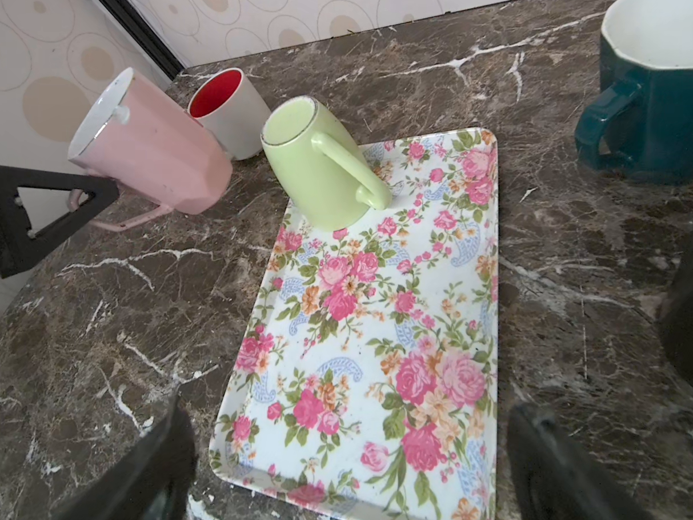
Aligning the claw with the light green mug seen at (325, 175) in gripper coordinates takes 2.5 centimetres to the left and 3.7 centimetres down.
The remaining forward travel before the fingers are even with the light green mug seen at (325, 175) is 24.5 centimetres.
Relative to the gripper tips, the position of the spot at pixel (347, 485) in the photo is lower.
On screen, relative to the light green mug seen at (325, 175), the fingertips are lower.
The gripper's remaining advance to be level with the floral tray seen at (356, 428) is 11.7 centimetres.
